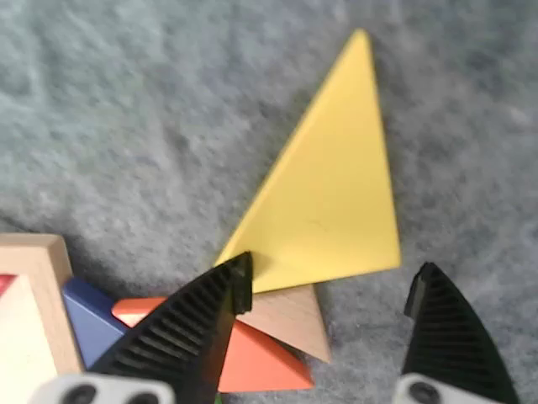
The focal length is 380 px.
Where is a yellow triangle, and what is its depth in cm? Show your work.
Pixel: (318, 223)
Edge pixels: (285, 147), (393, 212)
Apparent span = √((393 - 285)² + (212 - 147)²) = 126 px
Actual span ≈ 3.7 cm
Depth = focal length · actual span / apparent span = 380 · 3.7 / 126 = 11.2 cm
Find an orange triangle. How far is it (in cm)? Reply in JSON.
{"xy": [258, 365], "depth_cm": 13.6}
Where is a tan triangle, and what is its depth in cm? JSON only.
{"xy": [287, 315], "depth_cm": 12.7}
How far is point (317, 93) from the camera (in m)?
0.11
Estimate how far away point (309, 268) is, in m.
0.12
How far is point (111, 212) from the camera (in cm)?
12.4
